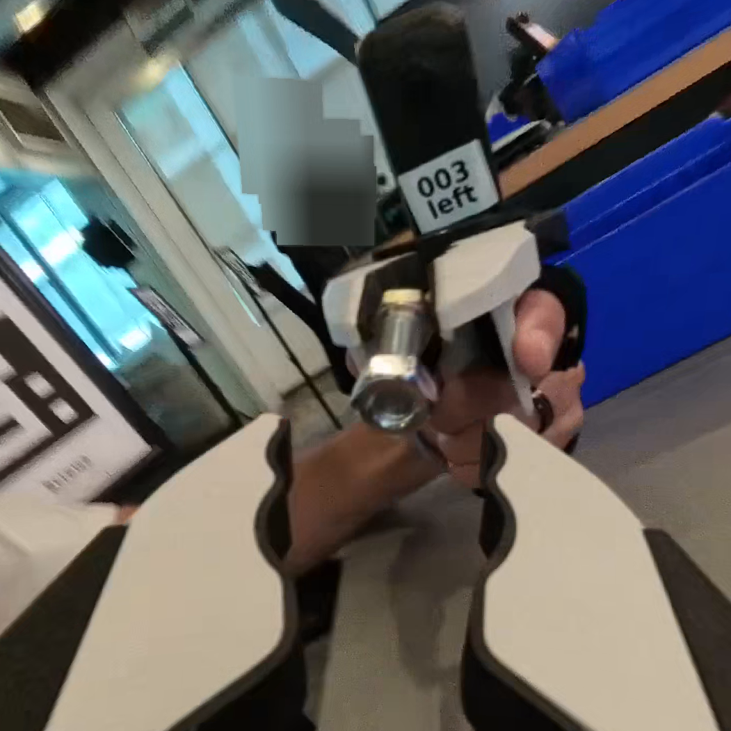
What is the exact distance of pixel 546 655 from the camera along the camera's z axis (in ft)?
0.21

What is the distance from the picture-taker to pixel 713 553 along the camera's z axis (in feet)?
0.70

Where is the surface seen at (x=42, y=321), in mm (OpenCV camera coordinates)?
(-384, -40, 708)

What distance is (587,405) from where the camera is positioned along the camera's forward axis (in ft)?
1.27

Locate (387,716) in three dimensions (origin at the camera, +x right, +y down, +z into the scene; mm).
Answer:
(10, 160, 228)

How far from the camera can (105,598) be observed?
0.07 meters

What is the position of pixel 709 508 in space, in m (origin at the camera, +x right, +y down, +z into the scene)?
(0.156, 0.066, 0.239)

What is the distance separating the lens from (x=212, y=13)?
4320mm

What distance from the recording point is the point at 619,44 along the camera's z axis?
2.760 feet

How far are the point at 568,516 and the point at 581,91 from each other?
3.160ft

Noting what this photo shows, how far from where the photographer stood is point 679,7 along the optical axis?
82.9 cm

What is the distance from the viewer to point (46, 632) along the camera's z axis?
70 millimetres

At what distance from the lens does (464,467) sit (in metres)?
0.25
